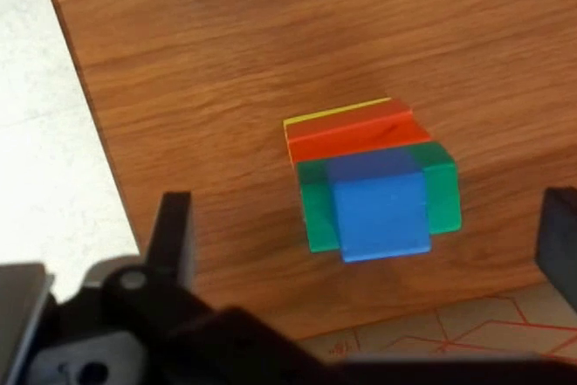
**the blue block at (375,179) how wide
(in cm)**
3.4cm.

